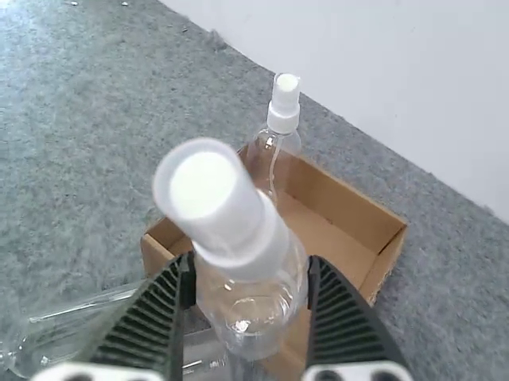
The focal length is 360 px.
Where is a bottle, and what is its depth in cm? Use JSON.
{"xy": [274, 146], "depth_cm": 27.7}
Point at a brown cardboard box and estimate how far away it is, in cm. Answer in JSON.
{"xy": [339, 225], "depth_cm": 35.0}
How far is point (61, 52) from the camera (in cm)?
44.2
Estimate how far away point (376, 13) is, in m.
0.37
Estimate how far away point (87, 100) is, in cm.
40.0
